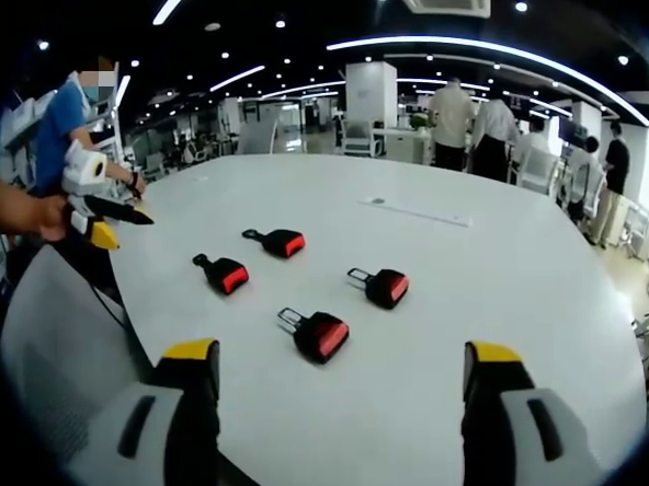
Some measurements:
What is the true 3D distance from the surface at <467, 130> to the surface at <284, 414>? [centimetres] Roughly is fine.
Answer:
approximately 282 cm
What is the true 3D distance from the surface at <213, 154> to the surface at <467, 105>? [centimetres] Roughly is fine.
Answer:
approximately 549 cm
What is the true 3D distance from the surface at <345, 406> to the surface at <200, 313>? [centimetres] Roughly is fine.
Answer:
approximately 23 cm
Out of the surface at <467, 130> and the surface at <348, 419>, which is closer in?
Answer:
the surface at <348, 419>
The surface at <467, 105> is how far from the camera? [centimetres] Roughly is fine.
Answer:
approximately 180 cm
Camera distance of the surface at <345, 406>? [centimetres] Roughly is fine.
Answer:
approximately 18 cm
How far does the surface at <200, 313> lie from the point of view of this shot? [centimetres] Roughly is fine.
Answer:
approximately 29 cm
